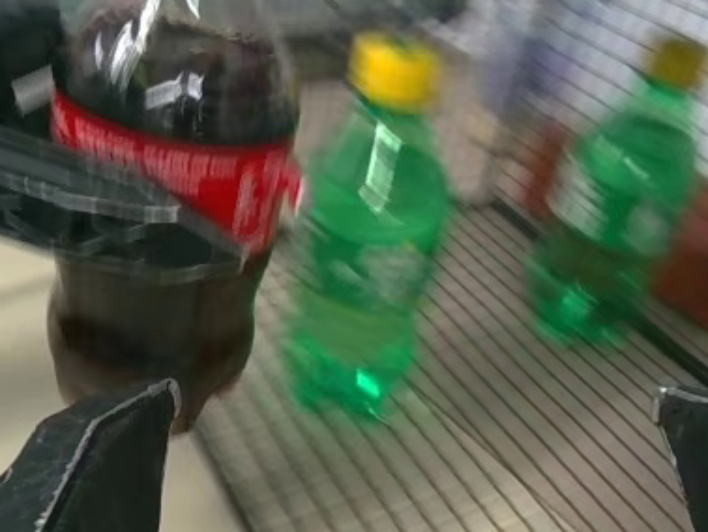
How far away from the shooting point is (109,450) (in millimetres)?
74

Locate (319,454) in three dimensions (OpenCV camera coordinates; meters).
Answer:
(-0.014, 0.080, 0.306)

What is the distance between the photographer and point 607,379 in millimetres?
373

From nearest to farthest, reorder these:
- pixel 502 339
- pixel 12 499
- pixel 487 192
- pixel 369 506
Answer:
pixel 12 499 → pixel 369 506 → pixel 502 339 → pixel 487 192

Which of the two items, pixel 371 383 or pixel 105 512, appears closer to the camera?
pixel 105 512

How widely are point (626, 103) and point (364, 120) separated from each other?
0.479 feet

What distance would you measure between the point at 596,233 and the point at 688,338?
0.320 ft

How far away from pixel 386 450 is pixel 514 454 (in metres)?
0.058

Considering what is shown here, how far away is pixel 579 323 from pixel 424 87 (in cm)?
18.0

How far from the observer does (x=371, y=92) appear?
0.866ft

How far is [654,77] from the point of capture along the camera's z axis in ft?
1.105

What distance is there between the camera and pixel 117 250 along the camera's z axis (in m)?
0.174

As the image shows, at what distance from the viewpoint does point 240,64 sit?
0.177 metres

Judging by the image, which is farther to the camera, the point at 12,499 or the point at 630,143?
the point at 630,143

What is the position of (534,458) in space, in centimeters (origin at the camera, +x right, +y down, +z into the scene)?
(8.0, 8.5, 32.2)

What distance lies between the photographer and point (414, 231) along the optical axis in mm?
278

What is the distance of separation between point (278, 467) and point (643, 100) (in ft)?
0.760

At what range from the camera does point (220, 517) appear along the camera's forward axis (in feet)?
0.897

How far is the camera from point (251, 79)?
0.588 ft

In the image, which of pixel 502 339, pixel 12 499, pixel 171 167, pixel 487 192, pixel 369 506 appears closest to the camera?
pixel 12 499

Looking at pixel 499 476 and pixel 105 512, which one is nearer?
pixel 105 512

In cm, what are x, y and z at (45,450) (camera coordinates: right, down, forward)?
(-3.0, 1.8, 7.1)

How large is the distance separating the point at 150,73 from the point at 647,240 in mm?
272
